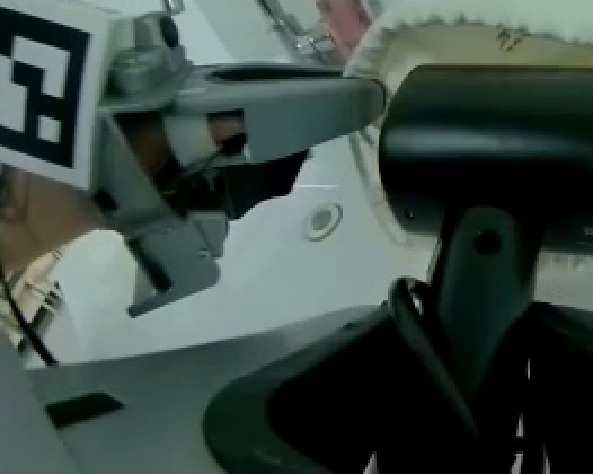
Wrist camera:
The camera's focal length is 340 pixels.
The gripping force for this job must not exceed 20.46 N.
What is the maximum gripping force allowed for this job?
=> The maximum gripping force allowed is 20.46 N.
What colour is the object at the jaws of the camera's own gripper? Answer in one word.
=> Black
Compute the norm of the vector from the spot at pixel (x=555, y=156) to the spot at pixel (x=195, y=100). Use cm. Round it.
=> 14 centimeters.
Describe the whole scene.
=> A grey gripper device with a black-and-white square marker reaches in from the left, with part of a person's arm behind it. On the right is a dark cylindrical object with a handle, in front of a pale, ruffled-edged item. The background is mostly a plain pale surface with a small round fitting on it.
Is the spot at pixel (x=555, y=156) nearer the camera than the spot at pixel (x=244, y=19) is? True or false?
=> True.
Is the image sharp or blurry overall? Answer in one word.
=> Blurry
